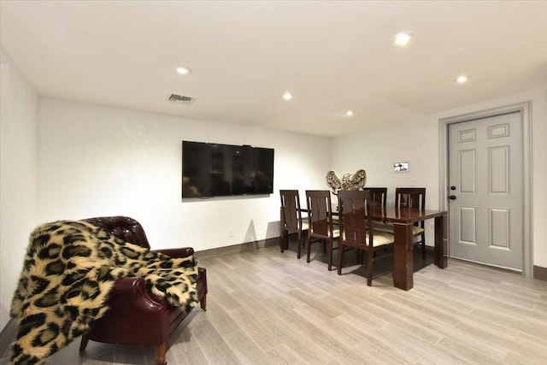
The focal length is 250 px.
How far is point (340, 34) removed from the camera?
5.71ft

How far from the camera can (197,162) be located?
3.83 meters

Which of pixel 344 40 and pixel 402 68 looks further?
pixel 402 68

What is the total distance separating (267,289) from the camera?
9.01 feet

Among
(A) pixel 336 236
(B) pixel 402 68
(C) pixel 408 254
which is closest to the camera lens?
(B) pixel 402 68

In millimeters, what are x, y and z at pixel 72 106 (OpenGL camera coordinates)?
(-2418, 914, -3002)

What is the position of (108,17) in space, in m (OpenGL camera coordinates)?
(-1.02, 1.02, -1.54)

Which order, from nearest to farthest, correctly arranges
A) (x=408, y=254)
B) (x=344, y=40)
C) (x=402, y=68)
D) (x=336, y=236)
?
1. (x=344, y=40)
2. (x=402, y=68)
3. (x=408, y=254)
4. (x=336, y=236)

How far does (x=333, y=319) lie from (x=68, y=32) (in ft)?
9.57

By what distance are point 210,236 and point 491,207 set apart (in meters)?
4.01

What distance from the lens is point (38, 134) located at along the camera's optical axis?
278 cm

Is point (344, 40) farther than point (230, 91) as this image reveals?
No

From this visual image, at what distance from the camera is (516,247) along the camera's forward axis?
3123 mm

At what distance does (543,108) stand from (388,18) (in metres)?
2.68

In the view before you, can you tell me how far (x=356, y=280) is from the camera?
9.69 feet

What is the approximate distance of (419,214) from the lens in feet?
10.1

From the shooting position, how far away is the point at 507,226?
3.21 metres

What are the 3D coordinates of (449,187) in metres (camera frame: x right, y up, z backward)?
(2.63, -0.08, -3.73)

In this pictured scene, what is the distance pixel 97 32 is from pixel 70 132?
1838 millimetres

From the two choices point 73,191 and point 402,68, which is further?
point 73,191

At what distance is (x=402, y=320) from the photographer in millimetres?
2102

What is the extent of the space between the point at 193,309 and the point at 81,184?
2105 mm

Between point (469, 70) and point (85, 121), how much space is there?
422cm
